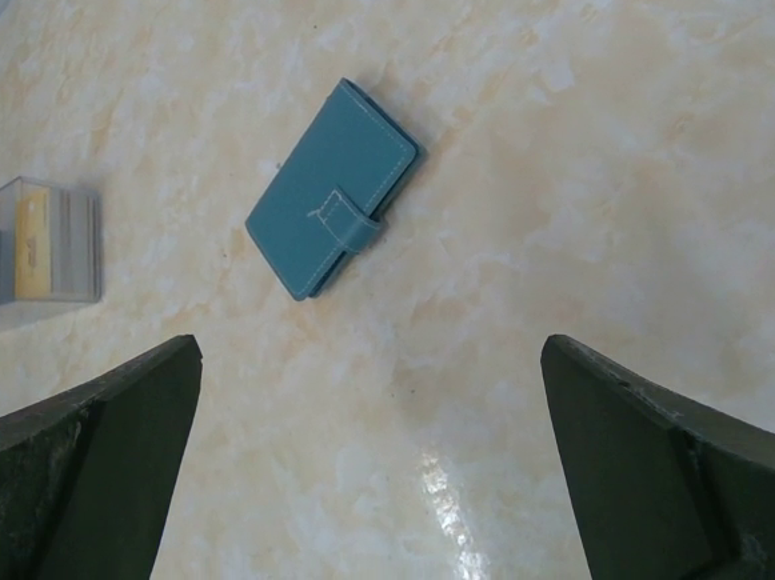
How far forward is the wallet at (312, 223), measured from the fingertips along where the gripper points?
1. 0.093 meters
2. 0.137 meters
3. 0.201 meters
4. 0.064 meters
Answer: 2
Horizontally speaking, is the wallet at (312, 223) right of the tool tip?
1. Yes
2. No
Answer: 2
